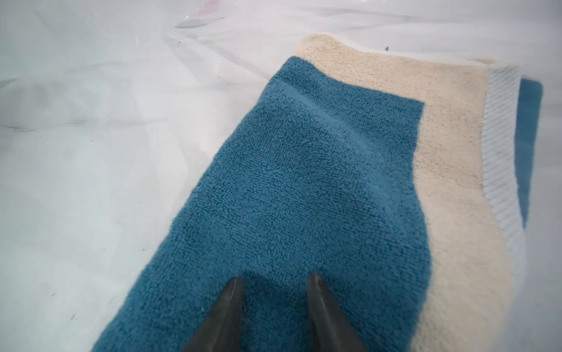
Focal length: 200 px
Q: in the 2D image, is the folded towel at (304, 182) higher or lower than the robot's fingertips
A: higher
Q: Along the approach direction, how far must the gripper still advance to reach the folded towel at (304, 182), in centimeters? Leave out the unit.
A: 4.2
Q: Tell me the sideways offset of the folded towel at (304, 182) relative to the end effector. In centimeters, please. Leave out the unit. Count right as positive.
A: 1.6
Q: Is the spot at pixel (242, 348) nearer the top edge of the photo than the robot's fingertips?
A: no
